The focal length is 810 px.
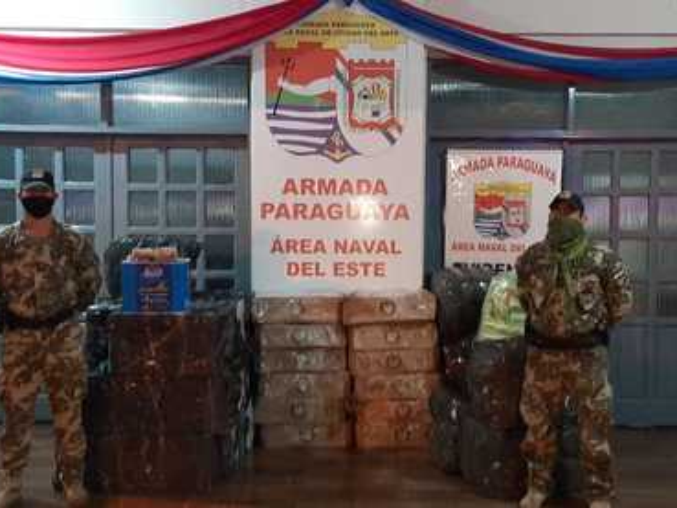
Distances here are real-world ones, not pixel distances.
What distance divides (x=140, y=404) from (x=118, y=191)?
1853 mm

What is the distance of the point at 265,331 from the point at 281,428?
628 mm

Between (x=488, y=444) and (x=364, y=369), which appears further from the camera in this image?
(x=364, y=369)

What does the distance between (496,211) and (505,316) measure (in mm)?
1137

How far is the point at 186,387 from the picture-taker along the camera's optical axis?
13.9 feet

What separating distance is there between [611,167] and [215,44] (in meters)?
2.78

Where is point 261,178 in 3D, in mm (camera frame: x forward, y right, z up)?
(5342, -505, 495)

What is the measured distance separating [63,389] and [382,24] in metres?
2.99

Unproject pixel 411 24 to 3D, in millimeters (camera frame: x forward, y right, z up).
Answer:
(5182, 474, 1478)

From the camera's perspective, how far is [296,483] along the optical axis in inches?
177

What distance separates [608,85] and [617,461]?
251 centimetres

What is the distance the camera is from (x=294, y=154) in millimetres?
5338

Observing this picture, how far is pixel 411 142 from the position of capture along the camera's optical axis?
5.30m

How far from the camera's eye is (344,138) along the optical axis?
5321mm

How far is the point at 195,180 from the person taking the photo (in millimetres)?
5577

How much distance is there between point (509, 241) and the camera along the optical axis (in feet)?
17.8

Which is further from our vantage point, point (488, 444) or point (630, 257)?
point (630, 257)

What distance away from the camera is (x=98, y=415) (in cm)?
429

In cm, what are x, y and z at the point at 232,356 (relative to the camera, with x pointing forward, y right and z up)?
(454, -59, -57)

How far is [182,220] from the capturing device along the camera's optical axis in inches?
222
